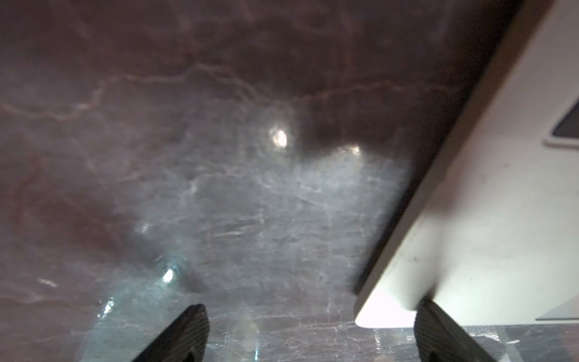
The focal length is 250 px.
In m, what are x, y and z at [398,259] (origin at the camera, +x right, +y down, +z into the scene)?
(0.031, 0.021, 0.070)

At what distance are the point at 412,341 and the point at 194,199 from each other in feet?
0.547

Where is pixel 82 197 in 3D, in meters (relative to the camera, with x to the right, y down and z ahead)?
(-0.050, 0.003, 0.067)

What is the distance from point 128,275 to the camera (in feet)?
0.312

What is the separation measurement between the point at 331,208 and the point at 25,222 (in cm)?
8.1

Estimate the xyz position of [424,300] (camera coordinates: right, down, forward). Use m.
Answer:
(0.049, 0.040, 0.088)

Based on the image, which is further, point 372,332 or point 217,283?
point 372,332

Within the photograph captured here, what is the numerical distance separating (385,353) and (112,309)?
0.169 meters

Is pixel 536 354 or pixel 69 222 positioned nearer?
pixel 69 222

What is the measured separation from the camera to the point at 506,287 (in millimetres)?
83

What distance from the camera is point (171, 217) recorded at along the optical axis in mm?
71

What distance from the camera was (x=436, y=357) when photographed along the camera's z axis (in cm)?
7.9

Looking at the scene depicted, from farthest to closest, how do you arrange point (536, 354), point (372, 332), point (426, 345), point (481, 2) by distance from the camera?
1. point (536, 354)
2. point (372, 332)
3. point (426, 345)
4. point (481, 2)

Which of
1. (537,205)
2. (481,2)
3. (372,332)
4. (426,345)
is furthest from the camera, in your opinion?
(372,332)

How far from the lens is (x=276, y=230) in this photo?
7.5 centimetres

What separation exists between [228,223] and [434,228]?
54mm

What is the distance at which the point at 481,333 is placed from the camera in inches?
5.90

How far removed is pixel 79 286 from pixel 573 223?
159 millimetres

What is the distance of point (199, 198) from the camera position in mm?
66

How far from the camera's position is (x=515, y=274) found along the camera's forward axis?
0.077 m

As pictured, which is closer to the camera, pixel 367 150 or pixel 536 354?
pixel 367 150

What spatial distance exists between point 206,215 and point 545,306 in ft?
0.446

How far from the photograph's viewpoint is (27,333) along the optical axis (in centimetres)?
13.5
